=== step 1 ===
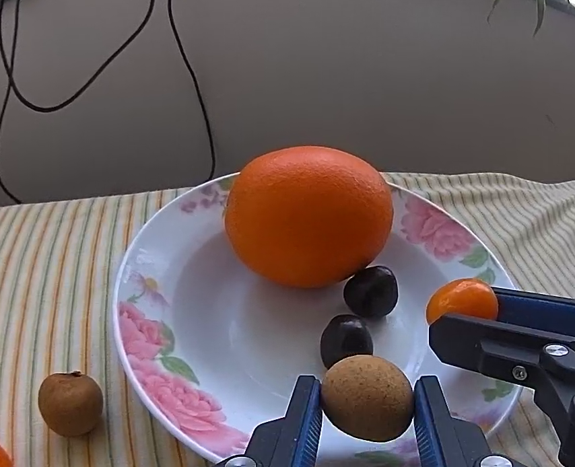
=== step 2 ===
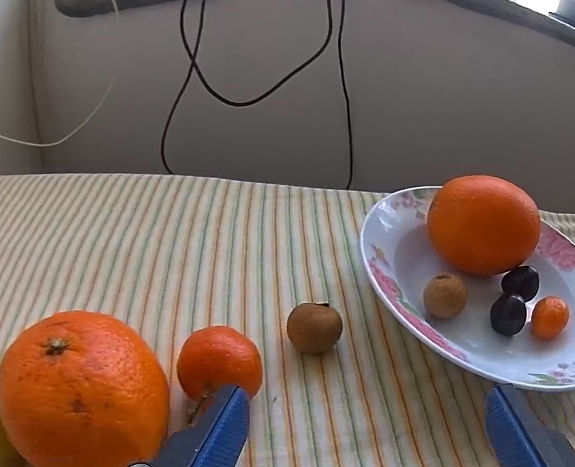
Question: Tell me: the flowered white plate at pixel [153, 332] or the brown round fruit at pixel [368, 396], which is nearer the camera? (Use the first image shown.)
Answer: the brown round fruit

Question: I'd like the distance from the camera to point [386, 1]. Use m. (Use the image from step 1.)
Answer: approximately 0.384 metres

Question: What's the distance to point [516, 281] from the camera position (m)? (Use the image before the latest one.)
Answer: approximately 0.225 metres

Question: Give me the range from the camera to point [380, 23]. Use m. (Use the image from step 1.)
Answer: approximately 0.400 metres

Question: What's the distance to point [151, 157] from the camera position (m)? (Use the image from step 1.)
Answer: approximately 0.444 metres

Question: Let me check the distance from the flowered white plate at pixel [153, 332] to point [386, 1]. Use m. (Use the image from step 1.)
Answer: approximately 0.398 metres

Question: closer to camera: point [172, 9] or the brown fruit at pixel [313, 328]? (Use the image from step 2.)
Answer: the brown fruit at pixel [313, 328]

